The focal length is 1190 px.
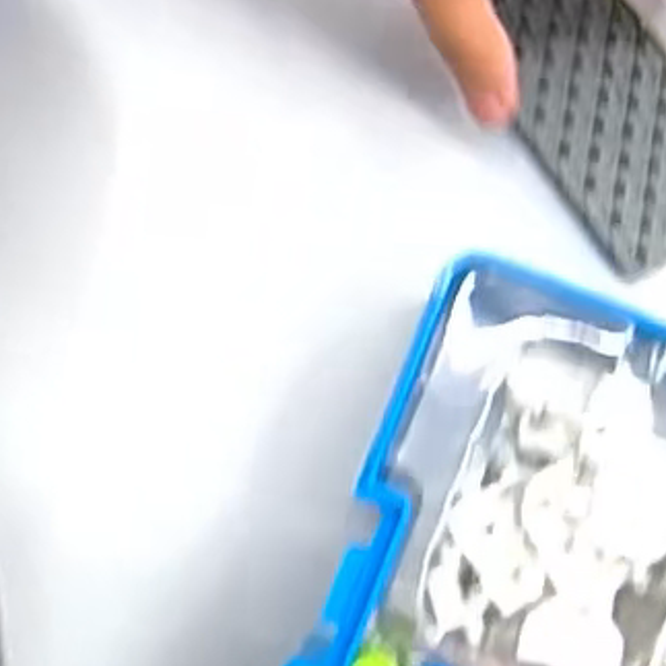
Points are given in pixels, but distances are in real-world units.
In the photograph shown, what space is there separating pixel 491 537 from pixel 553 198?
0.353ft

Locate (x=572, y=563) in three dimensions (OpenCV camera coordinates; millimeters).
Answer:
(57, 53, 285)

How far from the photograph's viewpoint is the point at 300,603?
1.145ft

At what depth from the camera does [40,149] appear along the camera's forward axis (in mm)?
363

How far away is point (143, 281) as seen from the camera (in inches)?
14.31

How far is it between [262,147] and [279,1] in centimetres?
4.7

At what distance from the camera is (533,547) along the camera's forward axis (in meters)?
0.28

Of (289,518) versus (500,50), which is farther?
(289,518)

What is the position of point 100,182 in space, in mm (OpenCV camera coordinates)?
(-70, -46, 363)

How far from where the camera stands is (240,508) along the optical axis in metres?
0.36

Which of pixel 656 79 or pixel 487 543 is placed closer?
pixel 487 543

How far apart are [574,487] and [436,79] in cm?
13.7

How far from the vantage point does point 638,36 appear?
344 millimetres

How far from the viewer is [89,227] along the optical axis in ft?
1.19

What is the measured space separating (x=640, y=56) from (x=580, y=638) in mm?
167

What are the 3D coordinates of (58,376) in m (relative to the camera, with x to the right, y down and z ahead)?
(-0.081, 0.012, 0.365)

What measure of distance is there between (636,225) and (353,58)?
0.10m

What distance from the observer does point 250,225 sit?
36.1cm

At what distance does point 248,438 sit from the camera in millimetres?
359

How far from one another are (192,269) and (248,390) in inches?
1.58

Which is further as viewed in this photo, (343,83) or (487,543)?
(343,83)
